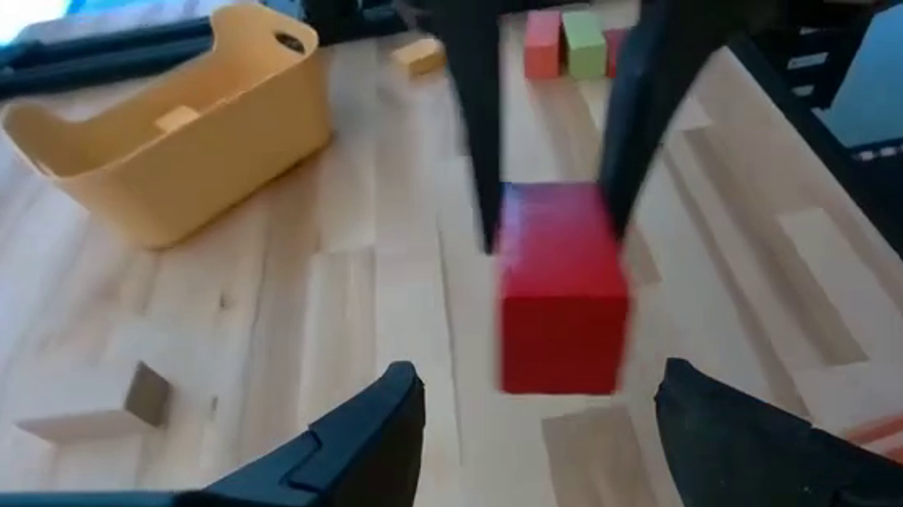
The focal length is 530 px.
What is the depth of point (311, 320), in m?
0.33
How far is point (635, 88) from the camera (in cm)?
13.6
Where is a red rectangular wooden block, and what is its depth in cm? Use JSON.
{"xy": [562, 278], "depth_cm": 11.5}
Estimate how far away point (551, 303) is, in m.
0.11
